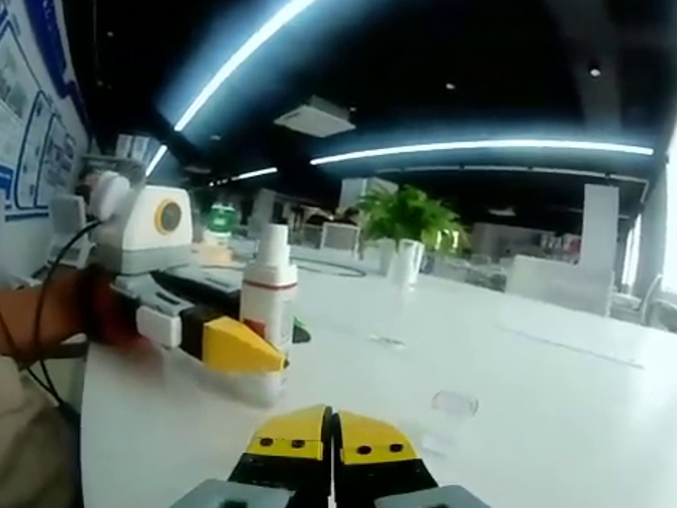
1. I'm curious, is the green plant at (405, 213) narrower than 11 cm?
No
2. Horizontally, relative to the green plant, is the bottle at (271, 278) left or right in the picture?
Left
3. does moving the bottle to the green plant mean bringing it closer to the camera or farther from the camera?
Farther
